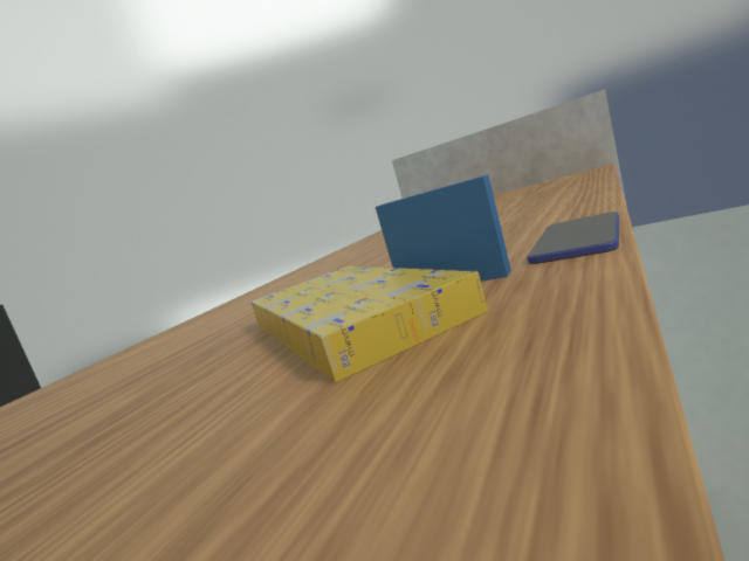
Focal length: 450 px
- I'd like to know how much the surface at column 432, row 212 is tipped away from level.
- 90 degrees
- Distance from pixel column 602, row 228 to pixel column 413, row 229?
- 0.188 m
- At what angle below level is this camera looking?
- 10 degrees
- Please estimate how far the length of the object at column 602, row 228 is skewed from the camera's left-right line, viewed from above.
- 62 degrees
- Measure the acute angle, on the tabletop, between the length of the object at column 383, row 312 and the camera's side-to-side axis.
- 64 degrees
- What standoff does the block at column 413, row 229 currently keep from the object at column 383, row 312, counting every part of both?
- 0.004 m
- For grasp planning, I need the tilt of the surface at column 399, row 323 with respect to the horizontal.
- 90 degrees
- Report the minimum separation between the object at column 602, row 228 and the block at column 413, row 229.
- 0.018 m
